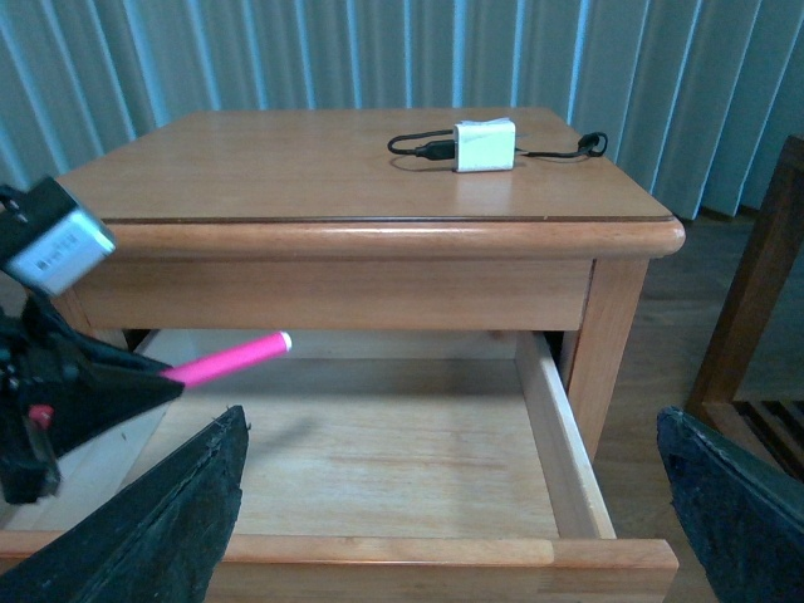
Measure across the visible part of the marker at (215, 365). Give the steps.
Actual span ≈ 7.7 cm
Edge pixels: (172, 380), (290, 341)
Span in pixels = √((290 − 172)² + (380 − 341)²) = 124 px
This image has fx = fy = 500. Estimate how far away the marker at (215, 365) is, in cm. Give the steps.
Depth = focal length × actual span / span in pixels = 500 × 7.7 / 124 = 31.0 cm
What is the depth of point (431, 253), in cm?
32.6
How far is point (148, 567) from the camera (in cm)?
6.9
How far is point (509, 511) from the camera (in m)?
0.363
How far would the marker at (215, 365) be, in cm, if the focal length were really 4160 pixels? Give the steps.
Depth = focal length × actual span / span in pixels = 4160 × 7.7 / 124 = 258.3 cm
